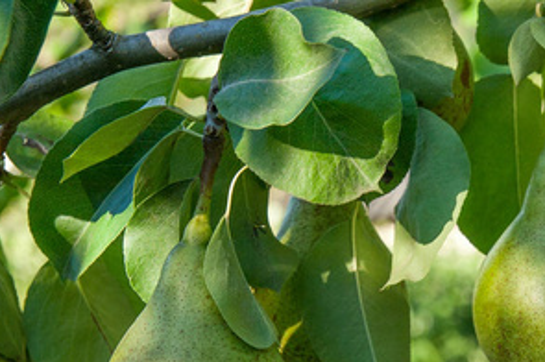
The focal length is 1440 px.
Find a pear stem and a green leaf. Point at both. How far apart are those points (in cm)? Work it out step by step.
Pear stem: pixel (211, 150), depth ≈ 51.1 cm
Green leaf: pixel (359, 322), depth ≈ 54.9 cm
Difference across the image ≈ 8.1 cm
Depth difference = 54.9 - 51.1 = 3.8 cm
Distance = sqrt(difference across the image^2 + depth difference^2) = sqrt(8.1^2 + 3.8^2) = 8.9 cm
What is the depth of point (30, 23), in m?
0.473
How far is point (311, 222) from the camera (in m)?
0.590
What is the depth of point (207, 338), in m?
0.492
